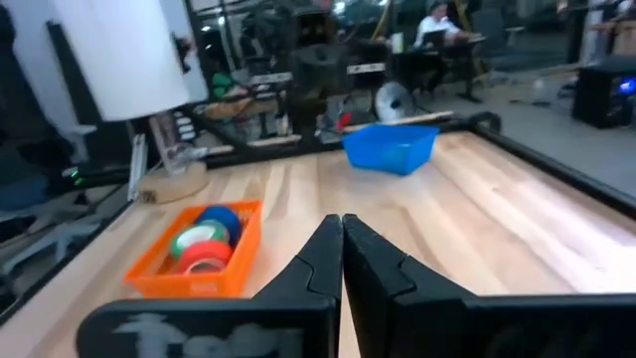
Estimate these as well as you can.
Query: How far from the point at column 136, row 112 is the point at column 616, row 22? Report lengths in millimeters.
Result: 3985 mm.
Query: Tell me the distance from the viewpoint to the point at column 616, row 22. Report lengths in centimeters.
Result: 286.6 cm.
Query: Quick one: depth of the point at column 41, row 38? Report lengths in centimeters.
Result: 346.1 cm.
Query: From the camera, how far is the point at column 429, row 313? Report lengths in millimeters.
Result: 48 mm.
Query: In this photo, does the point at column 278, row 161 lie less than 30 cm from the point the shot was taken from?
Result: Nope.
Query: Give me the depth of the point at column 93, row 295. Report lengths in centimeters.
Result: 38.4 cm.
